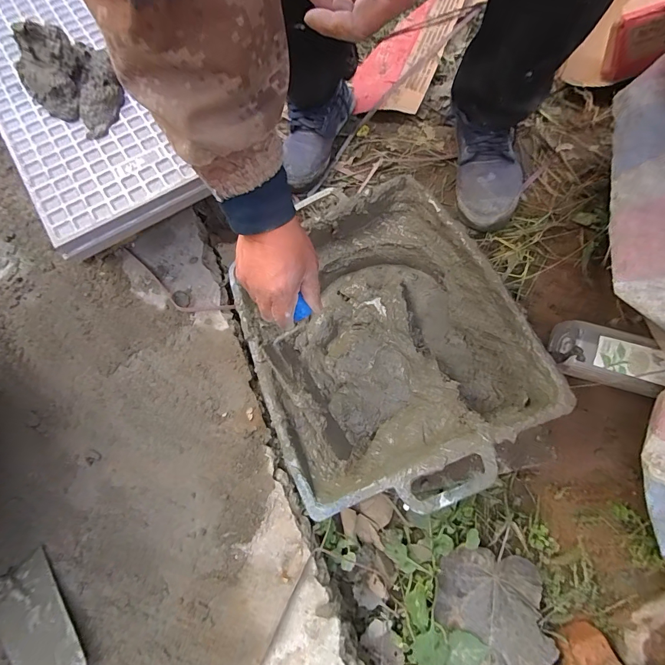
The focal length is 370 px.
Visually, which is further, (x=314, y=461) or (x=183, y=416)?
(x=183, y=416)

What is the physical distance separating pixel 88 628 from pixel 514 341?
0.629 m

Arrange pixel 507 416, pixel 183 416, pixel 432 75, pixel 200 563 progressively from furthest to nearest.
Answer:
1. pixel 432 75
2. pixel 183 416
3. pixel 200 563
4. pixel 507 416

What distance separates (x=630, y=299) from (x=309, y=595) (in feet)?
1.655

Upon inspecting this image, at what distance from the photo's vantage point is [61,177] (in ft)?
1.697

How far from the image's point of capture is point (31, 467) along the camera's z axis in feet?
1.717

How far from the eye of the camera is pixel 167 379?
1.843 ft

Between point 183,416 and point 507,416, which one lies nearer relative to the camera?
point 507,416

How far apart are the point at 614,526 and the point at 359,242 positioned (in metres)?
0.542

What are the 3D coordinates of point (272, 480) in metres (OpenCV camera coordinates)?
(-0.082, 0.201, 0.502)

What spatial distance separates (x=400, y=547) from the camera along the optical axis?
0.519 m

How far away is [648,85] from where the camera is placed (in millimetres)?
470

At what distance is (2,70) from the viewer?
598mm

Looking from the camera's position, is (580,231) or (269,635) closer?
(269,635)

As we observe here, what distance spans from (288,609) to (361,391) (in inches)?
11.04

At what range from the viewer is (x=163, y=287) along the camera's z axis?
24.32 inches

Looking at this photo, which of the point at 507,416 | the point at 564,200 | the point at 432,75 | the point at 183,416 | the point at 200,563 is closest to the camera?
the point at 507,416

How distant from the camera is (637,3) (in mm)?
583

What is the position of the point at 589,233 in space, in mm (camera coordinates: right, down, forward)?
(397, -152, 570)

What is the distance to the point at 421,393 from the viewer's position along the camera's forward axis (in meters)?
0.496

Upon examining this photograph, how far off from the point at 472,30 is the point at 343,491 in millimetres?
952

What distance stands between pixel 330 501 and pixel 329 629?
0.507 ft

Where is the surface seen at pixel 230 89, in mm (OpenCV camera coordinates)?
(-78, -187, 285)
